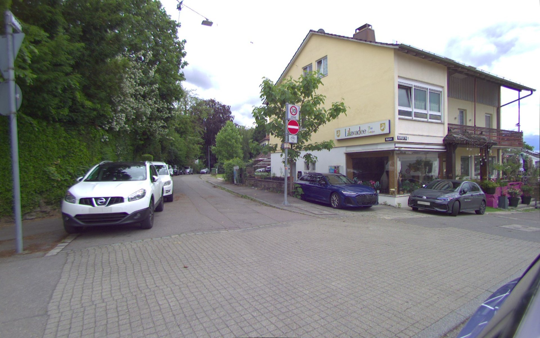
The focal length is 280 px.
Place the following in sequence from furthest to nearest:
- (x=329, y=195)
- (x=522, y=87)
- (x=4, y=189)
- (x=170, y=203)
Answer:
(x=522, y=87) → (x=329, y=195) → (x=170, y=203) → (x=4, y=189)

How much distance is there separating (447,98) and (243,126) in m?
48.7

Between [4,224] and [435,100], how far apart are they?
18.1 m

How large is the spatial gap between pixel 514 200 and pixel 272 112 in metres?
16.1

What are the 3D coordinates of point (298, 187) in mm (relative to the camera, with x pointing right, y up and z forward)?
(1591, -1006, 13699)

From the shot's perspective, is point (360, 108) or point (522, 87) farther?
point (522, 87)

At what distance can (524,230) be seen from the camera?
8.25 m

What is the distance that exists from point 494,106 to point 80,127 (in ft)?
85.8

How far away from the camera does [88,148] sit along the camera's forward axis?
9493 mm

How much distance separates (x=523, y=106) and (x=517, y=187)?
6.75m

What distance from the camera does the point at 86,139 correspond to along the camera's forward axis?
9.43m

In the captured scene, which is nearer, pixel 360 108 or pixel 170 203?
pixel 170 203

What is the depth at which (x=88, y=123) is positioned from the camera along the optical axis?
953cm

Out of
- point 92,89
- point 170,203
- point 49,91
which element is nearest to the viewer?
point 49,91

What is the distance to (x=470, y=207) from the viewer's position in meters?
11.5

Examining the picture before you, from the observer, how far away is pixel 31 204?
7.53 metres

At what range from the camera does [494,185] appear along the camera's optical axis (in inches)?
634

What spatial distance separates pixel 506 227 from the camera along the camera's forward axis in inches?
340

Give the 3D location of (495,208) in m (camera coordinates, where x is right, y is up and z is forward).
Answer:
(12.30, -2.21, 14.95)

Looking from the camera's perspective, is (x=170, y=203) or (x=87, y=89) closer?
(x=87, y=89)

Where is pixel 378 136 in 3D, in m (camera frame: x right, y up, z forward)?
(5.46, 1.36, 13.66)

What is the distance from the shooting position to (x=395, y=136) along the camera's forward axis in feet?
42.1

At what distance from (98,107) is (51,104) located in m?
2.17
